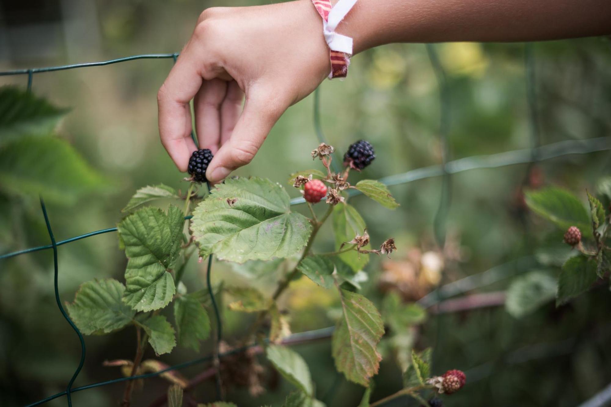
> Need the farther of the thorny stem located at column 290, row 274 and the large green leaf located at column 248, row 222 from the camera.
the thorny stem
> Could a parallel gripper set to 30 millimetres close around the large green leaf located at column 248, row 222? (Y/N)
N
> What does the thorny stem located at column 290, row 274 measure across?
~5 millimetres
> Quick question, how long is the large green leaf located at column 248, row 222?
~66 millimetres
